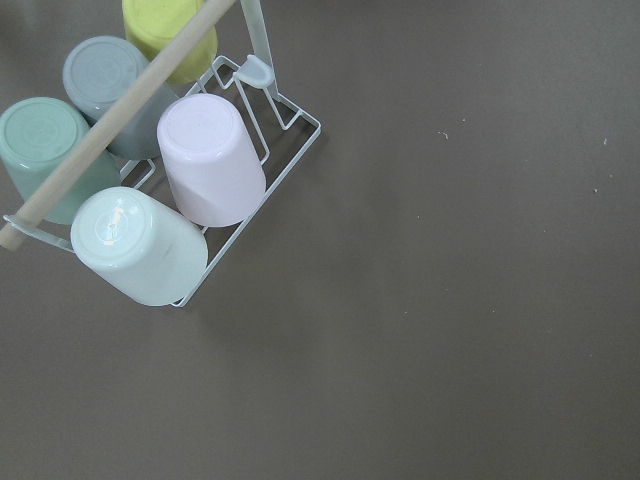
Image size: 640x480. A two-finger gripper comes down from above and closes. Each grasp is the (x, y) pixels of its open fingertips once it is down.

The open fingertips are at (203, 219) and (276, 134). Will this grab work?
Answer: No

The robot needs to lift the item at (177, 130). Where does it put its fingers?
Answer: [[89, 287], [162, 185]]

